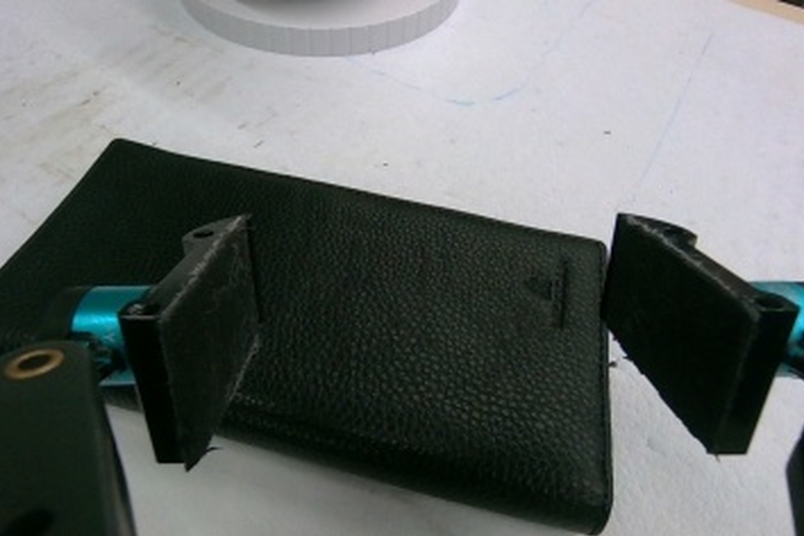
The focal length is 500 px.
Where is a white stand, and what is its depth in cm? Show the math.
Position in the image: (294, 28)
Edge pixels: (207, 28), (434, 28)
Apparent span = 434 - 207 = 227 px
Real span: about 12.1 cm
Depth = focal length * real span / apparent span = 500 * 12.1 / 227 = 26.7 cm
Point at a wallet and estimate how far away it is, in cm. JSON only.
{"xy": [423, 380], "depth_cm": 13.4}
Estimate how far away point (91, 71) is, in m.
0.237
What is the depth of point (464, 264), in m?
0.158
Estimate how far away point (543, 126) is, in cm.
22.8
